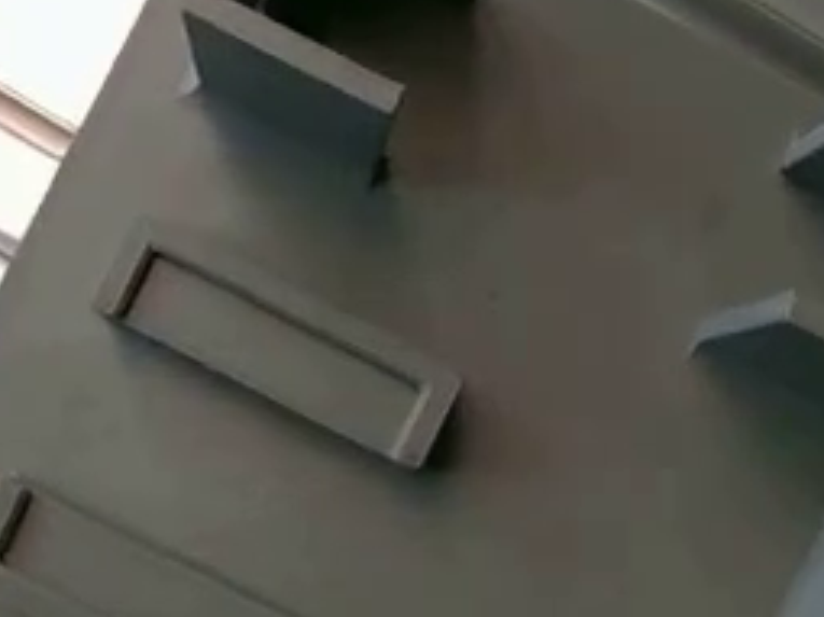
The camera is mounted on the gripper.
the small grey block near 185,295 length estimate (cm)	6
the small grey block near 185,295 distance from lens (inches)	8
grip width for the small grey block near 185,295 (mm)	17
